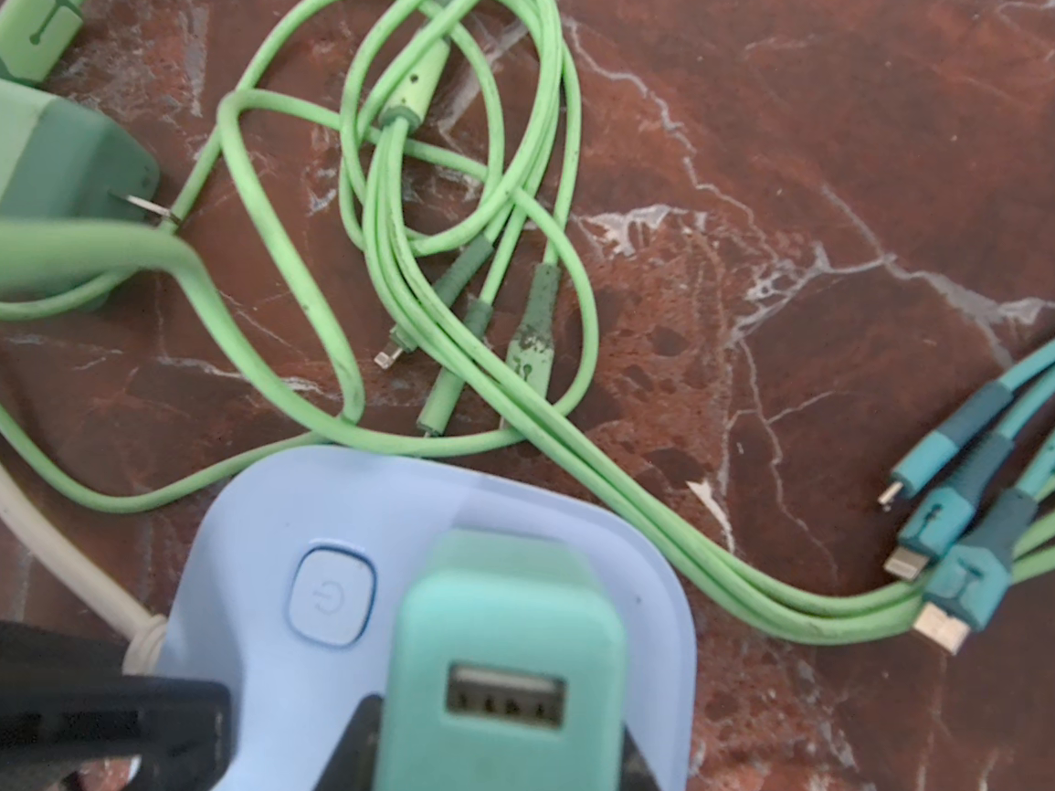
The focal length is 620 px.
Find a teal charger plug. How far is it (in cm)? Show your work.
Position in the image: (495, 790)
Endpoints: (383, 720), (622, 745)
Size in the image = √((622 − 383)² + (745 − 720)²) = 240 px
True size ≈ 2.5 cm
Distance = focal length × true size ÷ size in the image = 620 × 2.5 ÷ 240 = 6.5 cm
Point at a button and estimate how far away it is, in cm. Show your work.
Position in the image: (337, 581)
Endpoints: (292, 586), (369, 608)
Size in the image = √((369 − 292)² + (608 − 586)²) = 80 px
True size ≈ 1.5 cm
Distance = focal length × true size ÷ size in the image = 620 × 1.5 ÷ 80 = 11.6 cm
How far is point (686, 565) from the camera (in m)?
0.134
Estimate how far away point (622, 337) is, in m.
0.151
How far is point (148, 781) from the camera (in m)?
0.099
